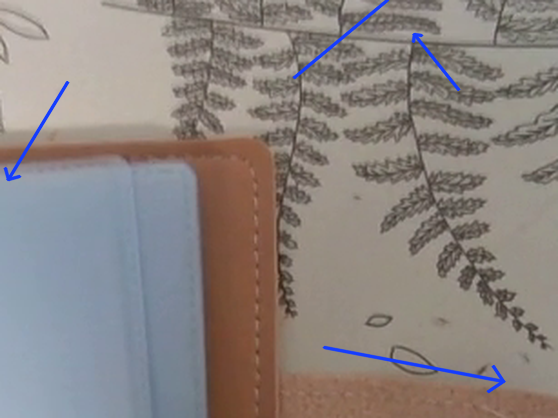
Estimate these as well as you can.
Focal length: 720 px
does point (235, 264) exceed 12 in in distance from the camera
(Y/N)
N
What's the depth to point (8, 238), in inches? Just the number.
4.9
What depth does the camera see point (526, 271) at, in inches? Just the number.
5.0
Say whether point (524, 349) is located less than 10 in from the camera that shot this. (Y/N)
Y
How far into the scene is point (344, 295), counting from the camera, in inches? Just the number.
5.0
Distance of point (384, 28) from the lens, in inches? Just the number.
5.0
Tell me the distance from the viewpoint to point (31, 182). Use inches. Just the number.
4.9
